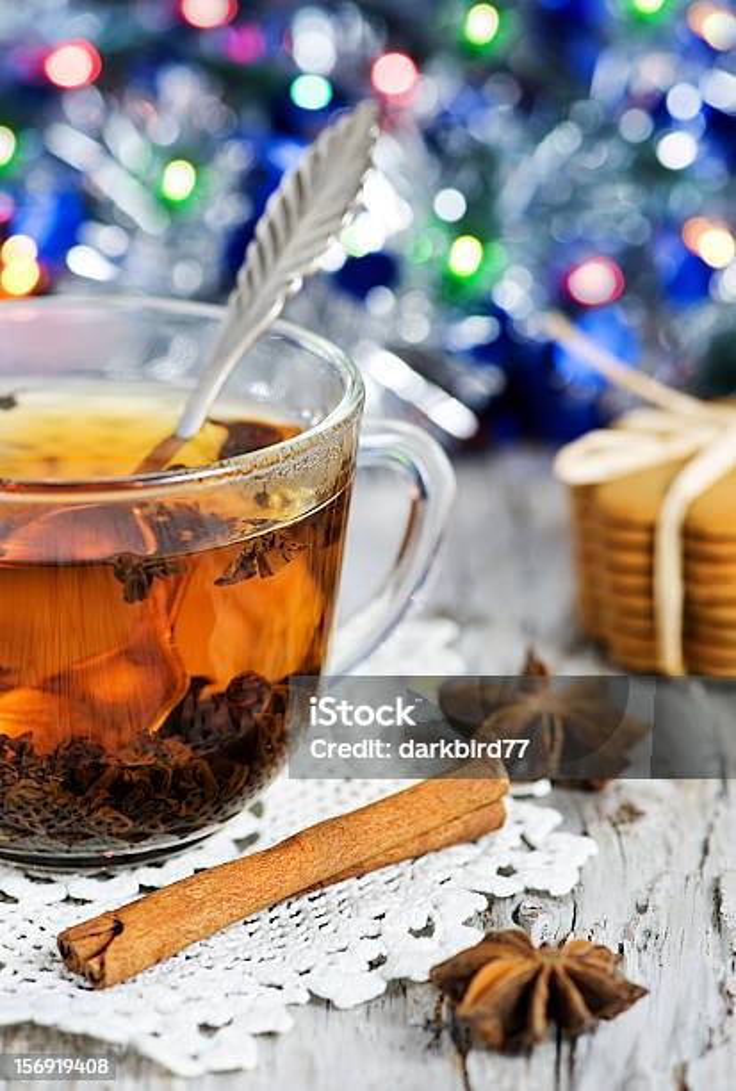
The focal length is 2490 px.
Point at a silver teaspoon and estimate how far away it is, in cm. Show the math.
Position in the image: (280, 257)
Endpoints: (152, 471), (373, 104)
Apparent span = √((373 - 152)² + (471 - 104)²) = 428 px
Real span ≈ 7.4 cm
Depth = focal length × real span / apparent span = 2490 × 7.4 / 428 = 43.1 cm
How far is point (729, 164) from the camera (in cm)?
57.0
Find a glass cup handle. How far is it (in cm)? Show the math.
Position in the image: (416, 537)
Endpoints: (344, 672), (423, 432)
Apparent span = √((423 - 344)² + (672 - 432)²) = 253 px
Real span ≈ 4.5 cm
Depth = focal length × real span / apparent span = 2490 × 4.5 / 253 = 44.3 cm
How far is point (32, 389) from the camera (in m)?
0.436
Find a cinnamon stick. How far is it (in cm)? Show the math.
Position in the image: (282, 874)
Endpoints: (65, 959), (507, 785)
Apparent span = √((507 - 65)² + (959 - 785)²) = 475 px
Real span ≈ 7.7 cm
Depth = focal length × real span / apparent span = 2490 × 7.7 / 475 = 40.4 cm
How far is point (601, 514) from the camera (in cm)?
48.5
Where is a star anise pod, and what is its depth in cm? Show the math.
Position in the image: (531, 988)
Endpoints: (441, 992), (646, 990)
Apparent span = √((646 - 441)² + (992 - 990)²) = 205 px
Real span ≈ 3.1 cm
Depth = focal length × real span / apparent span = 2490 × 3.1 / 205 = 37.7 cm
